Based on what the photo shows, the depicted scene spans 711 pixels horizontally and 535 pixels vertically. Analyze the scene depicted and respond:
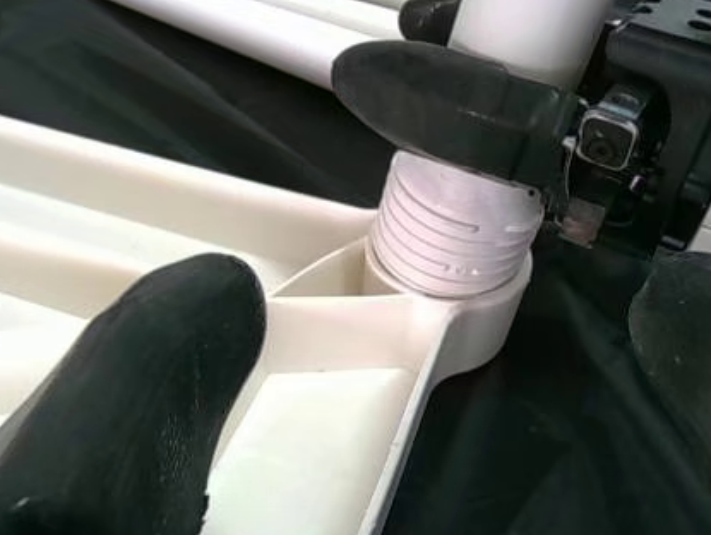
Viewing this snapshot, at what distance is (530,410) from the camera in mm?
227

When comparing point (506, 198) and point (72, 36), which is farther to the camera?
point (72, 36)

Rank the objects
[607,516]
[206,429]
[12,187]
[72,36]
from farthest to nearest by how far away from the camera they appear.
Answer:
[72,36]
[12,187]
[607,516]
[206,429]

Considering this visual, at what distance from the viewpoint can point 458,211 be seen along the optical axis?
0.616 ft

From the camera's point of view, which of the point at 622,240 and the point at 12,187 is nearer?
the point at 622,240

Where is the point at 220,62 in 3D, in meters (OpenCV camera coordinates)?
(-0.073, -0.112, 0.379)

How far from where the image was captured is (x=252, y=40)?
0.354m

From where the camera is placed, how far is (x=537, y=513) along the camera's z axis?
0.200 metres

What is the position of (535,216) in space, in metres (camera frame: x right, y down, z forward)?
(0.051, -0.014, 0.193)

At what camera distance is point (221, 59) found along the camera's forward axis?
1.247 feet

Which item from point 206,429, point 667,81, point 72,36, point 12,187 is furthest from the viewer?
point 72,36

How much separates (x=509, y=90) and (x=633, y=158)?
3.0cm

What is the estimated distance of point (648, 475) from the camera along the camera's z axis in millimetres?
209

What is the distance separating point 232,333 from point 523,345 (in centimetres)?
17.8

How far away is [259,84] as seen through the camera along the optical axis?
14.27 inches

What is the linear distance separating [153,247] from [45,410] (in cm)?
21.0

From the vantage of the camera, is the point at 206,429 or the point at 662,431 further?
the point at 662,431

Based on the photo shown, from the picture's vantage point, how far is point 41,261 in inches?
9.27

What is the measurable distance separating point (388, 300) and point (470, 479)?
0.059 meters

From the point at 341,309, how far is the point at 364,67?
0.072 m

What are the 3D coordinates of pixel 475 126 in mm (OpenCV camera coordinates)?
(27, -31, 150)

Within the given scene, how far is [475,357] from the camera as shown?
229 mm

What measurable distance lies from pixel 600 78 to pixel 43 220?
215mm
